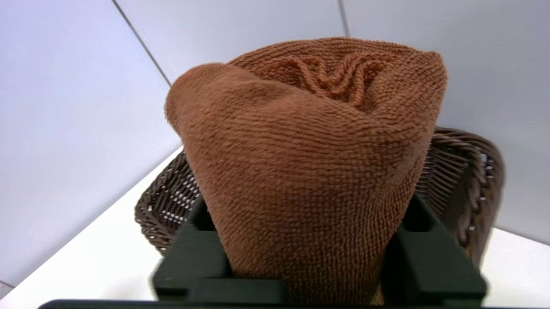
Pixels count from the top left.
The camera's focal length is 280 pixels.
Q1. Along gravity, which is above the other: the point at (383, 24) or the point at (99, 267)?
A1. point at (383, 24)

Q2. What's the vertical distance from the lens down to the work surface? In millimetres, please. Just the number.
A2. 274

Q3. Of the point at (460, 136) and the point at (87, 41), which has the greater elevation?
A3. point at (87, 41)

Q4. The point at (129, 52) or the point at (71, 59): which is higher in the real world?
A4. point at (71, 59)

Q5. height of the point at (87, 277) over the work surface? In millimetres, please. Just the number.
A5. 0

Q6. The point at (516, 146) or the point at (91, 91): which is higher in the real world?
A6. point at (91, 91)

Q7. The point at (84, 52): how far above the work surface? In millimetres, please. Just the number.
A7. 226

